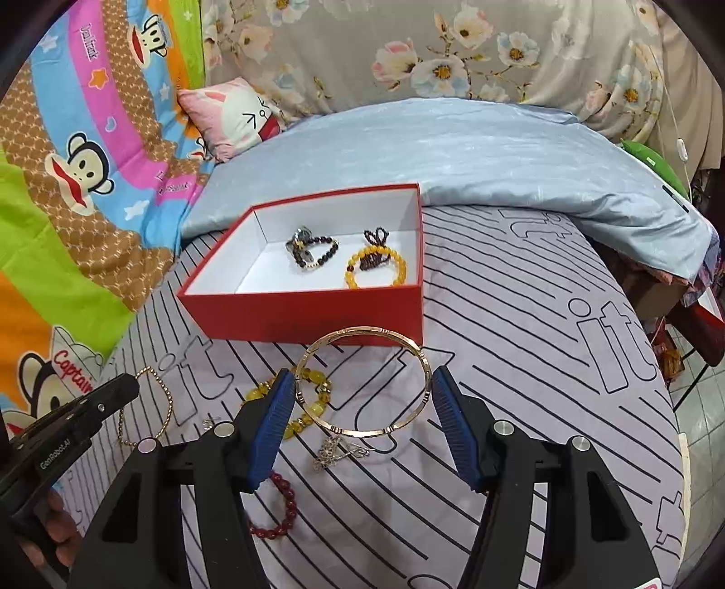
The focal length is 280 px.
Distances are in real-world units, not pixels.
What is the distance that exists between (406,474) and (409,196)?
0.936ft

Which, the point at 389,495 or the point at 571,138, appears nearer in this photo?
the point at 389,495

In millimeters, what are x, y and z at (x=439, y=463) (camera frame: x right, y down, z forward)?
(49, 104, 158)

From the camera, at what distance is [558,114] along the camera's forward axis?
689 mm

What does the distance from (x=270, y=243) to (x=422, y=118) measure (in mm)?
669

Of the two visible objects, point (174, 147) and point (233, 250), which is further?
point (174, 147)

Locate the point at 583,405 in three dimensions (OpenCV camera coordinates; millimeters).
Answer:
(164, 76, 153)

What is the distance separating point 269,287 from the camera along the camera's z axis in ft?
1.032

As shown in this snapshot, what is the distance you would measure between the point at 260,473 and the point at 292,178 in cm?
50.7

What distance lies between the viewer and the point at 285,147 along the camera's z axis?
27.56 inches

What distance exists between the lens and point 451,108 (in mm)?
758

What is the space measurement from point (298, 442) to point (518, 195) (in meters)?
0.401

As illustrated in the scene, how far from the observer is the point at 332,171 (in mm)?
461

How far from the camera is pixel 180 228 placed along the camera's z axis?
45.1 cm

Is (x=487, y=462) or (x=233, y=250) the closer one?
(x=487, y=462)

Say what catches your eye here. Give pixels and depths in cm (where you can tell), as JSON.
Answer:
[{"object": "striped grey sheet", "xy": [499, 363], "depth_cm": 19.9}, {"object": "folded pale blue blanket", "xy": [453, 150], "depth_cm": 47.0}, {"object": "yellow bead bracelet", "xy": [313, 399]}, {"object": "gold bangle", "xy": [363, 381]}, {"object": "red bead bracelet", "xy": [281, 503]}, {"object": "tiled floor", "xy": [704, 423]}]

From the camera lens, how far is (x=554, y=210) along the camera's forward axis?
0.336 m

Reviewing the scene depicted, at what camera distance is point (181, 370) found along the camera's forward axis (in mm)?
248
